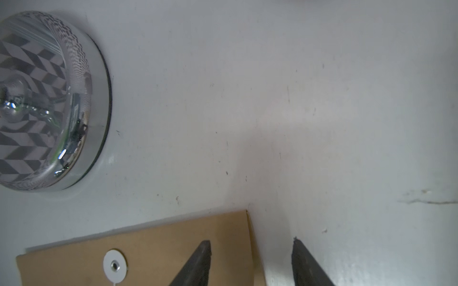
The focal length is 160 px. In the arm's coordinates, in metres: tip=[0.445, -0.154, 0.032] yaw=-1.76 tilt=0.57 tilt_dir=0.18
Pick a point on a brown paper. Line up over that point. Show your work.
Brown paper: pixel (156, 249)
Spot straight below the gripper: (249, 231)
Gap right in the picture ≈ -0.077 m
Gap up in the picture ≈ -0.021 m
Picture right, in the arm's axes = (cos(yaw), sin(yaw)) = (cos(-1.76), sin(-1.76)) = (-0.188, -0.982)
Picture up, in the arm's axes = (-sin(yaw), cos(yaw)) = (0.982, -0.188)
Move = gap right * picture right + gap up * picture up = -0.077 * (-0.188, -0.982) + (-0.021) * (0.982, -0.188) = (-0.006, 0.080) m
Target = tip + move = (0.445, -0.154) + (-0.006, 0.080) = (0.439, -0.074) m
Distance to move = sqrt((-0.006)^2 + 0.080^2) = 0.080 m
Lined up before moving (within 0.02 m)? 0.080 >= 0.02, so no
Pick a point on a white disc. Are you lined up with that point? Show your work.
White disc: pixel (115, 265)
Spot straight below the gripper: (249, 231)
Gap right in the picture ≈ -0.124 m
Gap up in the picture ≈ -0.040 m
Picture right, in the arm's axes = (cos(yaw), sin(yaw)) = (cos(-1.76), sin(-1.76)) = (-0.188, -0.982)
Picture up, in the arm's axes = (-sin(yaw), cos(yaw)) = (0.982, -0.188)
Move = gap right * picture right + gap up * picture up = -0.124 * (-0.188, -0.982) + (-0.040) * (0.982, -0.188) = (-0.016, 0.129) m
Target = tip + move = (0.445, -0.154) + (-0.016, 0.129) = (0.429, -0.025) m
Distance to move = sqrt((-0.016)^2 + 0.129^2) = 0.130 m
Lined up (within 0.02 m)? 0.130 >= 0.02, so no
